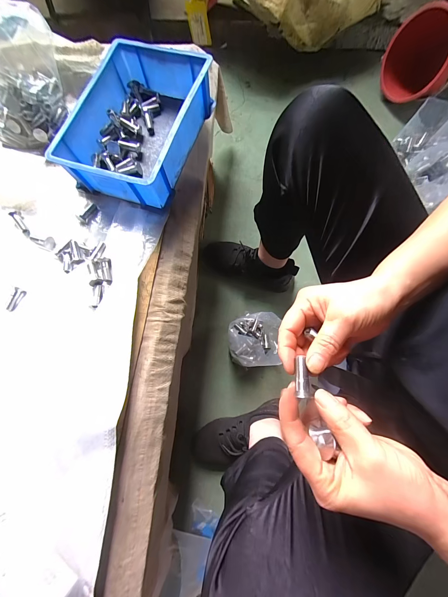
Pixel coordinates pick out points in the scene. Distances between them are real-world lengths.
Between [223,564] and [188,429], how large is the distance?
36.6 centimetres

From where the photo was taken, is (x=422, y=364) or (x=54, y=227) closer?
(x=422, y=364)

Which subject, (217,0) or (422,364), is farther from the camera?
(217,0)

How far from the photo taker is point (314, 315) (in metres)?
0.238

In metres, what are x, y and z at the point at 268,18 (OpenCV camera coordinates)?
(0.120, -0.751, 0.694)

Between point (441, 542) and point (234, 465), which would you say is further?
point (234, 465)

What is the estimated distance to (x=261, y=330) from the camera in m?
0.623

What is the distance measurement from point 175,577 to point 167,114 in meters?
0.878

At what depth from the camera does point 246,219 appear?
758 mm

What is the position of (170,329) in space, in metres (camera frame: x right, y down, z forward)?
(-0.080, 0.047, 0.391)

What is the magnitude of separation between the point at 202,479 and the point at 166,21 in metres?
1.274

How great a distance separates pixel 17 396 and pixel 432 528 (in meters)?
0.429

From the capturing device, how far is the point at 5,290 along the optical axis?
1.240 feet

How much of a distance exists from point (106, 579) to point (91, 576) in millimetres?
31

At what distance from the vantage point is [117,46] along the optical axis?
1.332 feet

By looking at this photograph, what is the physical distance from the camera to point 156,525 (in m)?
0.442

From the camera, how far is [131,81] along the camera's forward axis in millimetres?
447

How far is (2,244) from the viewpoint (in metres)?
0.403

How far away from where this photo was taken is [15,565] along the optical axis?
25.3 cm

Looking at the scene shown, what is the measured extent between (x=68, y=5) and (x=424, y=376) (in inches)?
51.65

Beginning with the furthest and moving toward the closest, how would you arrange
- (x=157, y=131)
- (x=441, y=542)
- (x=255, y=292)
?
(x=255, y=292), (x=157, y=131), (x=441, y=542)

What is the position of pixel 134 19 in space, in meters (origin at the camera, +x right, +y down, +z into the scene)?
(-0.270, -0.845, 0.784)

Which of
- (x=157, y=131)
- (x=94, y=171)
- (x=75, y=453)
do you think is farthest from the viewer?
(x=157, y=131)
